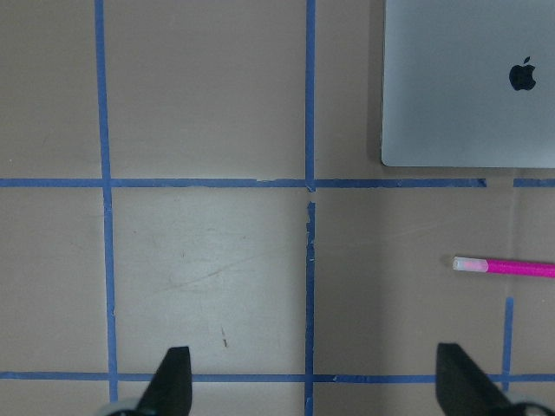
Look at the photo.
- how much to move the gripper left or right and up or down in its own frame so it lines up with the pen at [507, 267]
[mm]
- You'd move 252 millimetres to the right and 45 millimetres down.
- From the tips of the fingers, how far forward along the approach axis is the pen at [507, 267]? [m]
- Roughly 0.309 metres.
